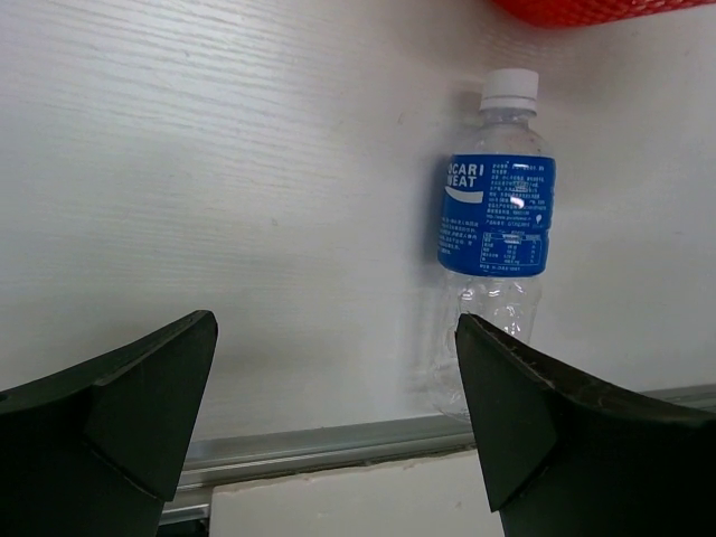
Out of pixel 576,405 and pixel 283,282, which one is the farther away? The more distant is pixel 283,282.
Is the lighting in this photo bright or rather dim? The lighting is rather dim, with a soft glare on the pale surface.
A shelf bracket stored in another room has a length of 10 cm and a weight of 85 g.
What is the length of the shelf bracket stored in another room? The shelf bracket is 10 cm long.
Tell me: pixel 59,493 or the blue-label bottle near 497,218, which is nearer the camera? Going with pixel 59,493.
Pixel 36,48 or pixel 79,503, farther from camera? Pixel 36,48 is further.
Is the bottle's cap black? No, the bottle's cap is white.
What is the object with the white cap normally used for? Holding a drink
